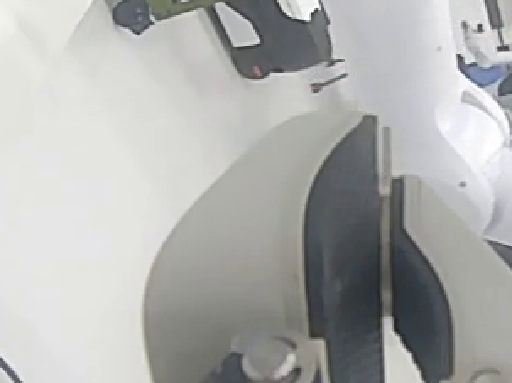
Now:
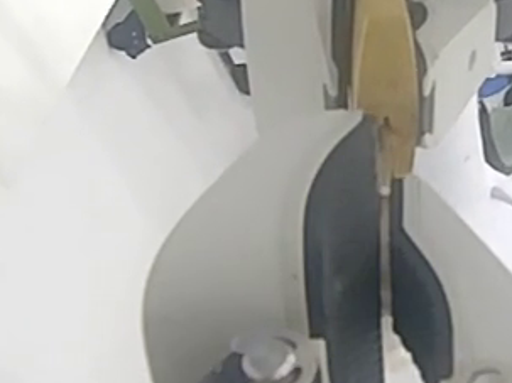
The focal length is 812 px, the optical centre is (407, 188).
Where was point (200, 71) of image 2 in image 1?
[201, 53]
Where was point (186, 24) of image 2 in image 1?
[188, 1]
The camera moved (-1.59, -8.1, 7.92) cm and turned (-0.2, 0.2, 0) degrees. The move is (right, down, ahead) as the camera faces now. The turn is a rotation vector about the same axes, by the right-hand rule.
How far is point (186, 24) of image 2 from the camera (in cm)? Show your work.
Same point in image 1: (188, 1)
Lens distortion: small
Without the rotation = (188, 1) rotated by (0.2, -0.2, 0) degrees = (185, -2)
Shift in y = -2 - 24 = -26 px
Pixels from centre = -2 - 188 = -190 px
Depth = (focal length * move down - pixels from centre * move ahead) / shift = (812 * (-8.1) - (-190) * 7.92) / (-26) = (-6577.2 - (-1504.8)) / (-26) = -5072.4 / (-26) = 195.1 cm
